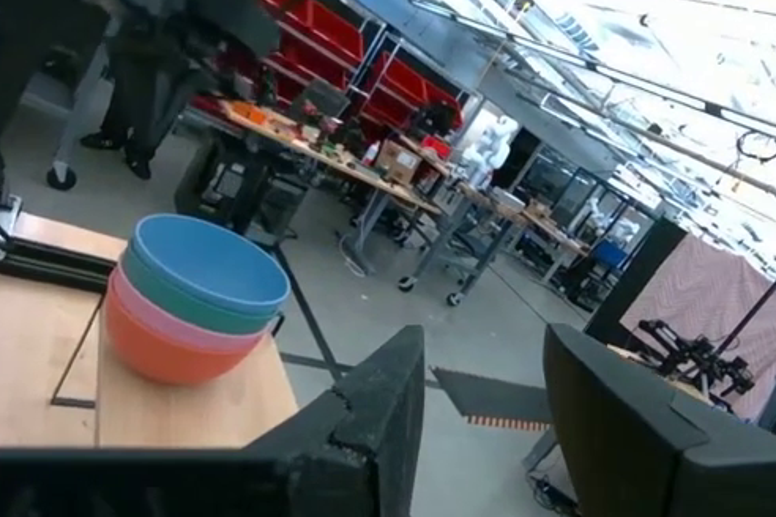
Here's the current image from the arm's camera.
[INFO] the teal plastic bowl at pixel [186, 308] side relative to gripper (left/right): left
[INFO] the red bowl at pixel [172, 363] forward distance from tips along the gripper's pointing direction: 298 mm
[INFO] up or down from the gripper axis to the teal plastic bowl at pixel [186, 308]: down
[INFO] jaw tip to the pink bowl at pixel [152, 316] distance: 421 mm
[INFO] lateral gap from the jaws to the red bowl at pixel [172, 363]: 246 mm left
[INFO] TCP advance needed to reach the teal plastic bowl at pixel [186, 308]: 293 mm
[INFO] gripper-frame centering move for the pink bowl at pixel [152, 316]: 256 mm left and 148 mm down
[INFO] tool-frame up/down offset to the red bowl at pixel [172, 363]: 195 mm down
